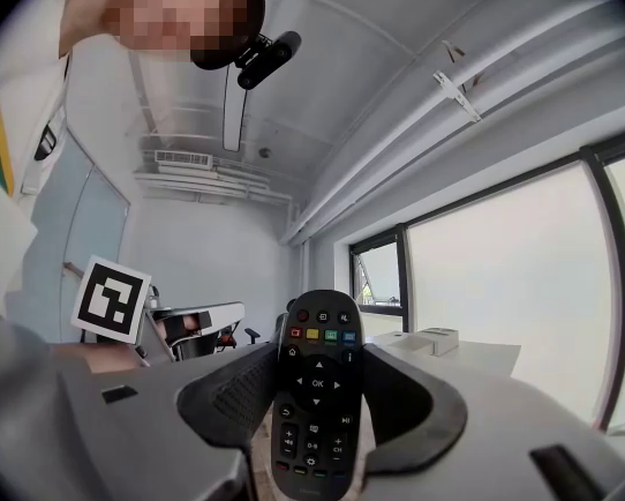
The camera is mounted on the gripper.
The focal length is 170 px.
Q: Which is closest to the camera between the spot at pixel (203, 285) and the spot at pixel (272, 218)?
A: The spot at pixel (203, 285).
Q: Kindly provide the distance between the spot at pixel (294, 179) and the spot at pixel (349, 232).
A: Around 5.4 feet.
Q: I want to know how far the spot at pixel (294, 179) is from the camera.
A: Around 10.0 feet.
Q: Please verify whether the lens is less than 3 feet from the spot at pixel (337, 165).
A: No.
